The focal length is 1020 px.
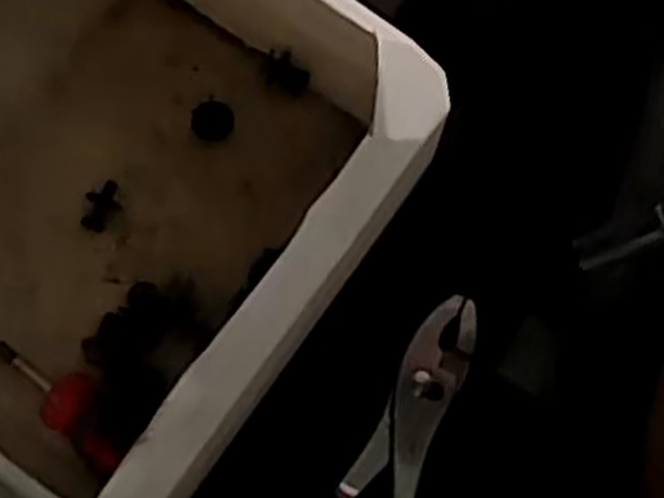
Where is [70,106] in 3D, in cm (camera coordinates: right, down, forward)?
(-12.4, -6.8, 48.7)

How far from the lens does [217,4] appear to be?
1.617 ft

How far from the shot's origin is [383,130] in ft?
1.26

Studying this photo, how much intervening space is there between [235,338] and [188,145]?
14.6 cm

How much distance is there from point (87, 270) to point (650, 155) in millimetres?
277

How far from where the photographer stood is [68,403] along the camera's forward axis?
44.3 cm

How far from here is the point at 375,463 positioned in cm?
46.6

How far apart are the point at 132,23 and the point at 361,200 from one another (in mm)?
184

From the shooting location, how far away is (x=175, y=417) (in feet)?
1.19

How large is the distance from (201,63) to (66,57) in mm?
64

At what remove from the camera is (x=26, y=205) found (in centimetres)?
48.1

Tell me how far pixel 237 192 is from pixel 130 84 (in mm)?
74

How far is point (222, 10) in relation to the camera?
494 millimetres

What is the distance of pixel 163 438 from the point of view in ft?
1.18

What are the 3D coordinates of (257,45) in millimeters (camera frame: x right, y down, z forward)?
(-36, -99, 495)

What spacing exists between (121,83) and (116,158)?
3.6cm

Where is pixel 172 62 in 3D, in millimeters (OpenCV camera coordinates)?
(-77, -90, 494)

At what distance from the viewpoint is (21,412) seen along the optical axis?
46.0 centimetres
